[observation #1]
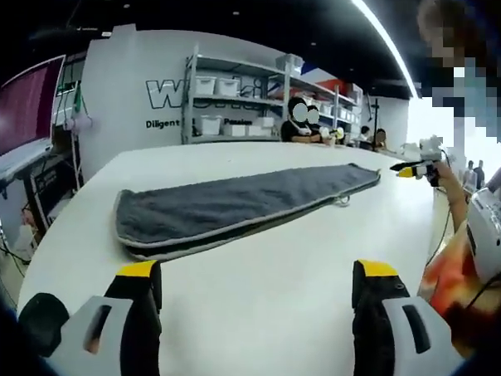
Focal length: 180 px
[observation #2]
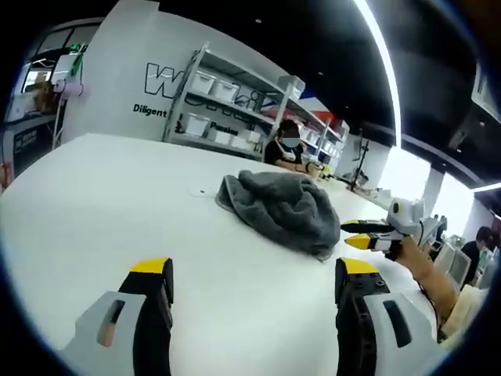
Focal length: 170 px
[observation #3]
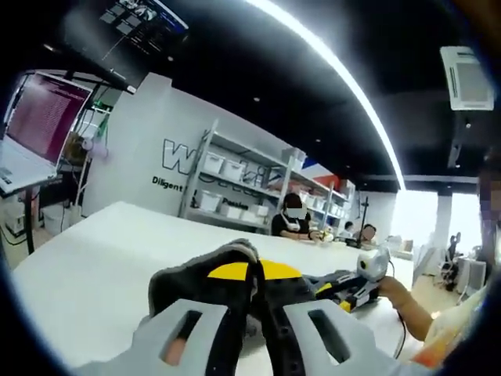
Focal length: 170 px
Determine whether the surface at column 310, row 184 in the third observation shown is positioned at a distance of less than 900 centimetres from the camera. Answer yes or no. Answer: Yes.
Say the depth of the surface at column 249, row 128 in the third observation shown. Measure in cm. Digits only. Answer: 323
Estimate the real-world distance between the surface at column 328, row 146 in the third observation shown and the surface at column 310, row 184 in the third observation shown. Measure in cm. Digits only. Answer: 103
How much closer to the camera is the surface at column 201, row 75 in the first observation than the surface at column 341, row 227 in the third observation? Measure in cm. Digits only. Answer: 233
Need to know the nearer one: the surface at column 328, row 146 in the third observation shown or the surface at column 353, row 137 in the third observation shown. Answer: surface at column 353, row 137 in the third observation shown
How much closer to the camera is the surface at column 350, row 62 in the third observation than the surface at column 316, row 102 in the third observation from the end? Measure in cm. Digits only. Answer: 166
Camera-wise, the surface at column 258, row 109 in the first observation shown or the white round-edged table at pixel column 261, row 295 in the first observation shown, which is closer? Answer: white round-edged table at pixel column 261, row 295 in the first observation shown
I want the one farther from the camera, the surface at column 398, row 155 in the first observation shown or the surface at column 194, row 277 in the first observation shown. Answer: surface at column 398, row 155 in the first observation shown
